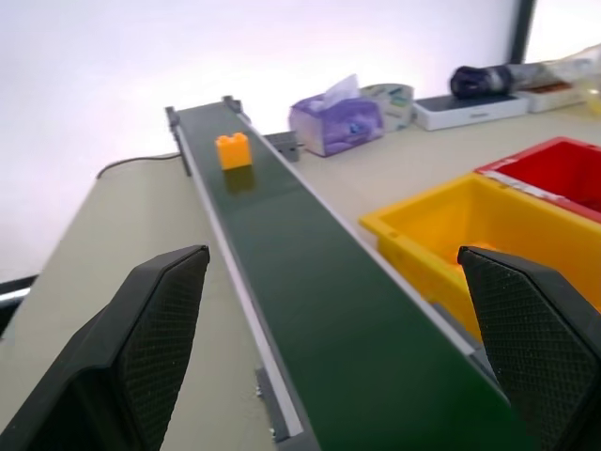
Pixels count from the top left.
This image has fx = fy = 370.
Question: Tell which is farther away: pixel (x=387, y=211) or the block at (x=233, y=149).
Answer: the block at (x=233, y=149)

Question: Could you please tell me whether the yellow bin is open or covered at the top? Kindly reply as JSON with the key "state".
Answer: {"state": "open"}

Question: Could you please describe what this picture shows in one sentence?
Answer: A gripper's two dark fingers frame a green conveyor belt carrying an orange toy brick, with yellow and red bins, a purple tissue box and other items on the table to the right.

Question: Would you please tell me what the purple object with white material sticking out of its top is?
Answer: A tissue box

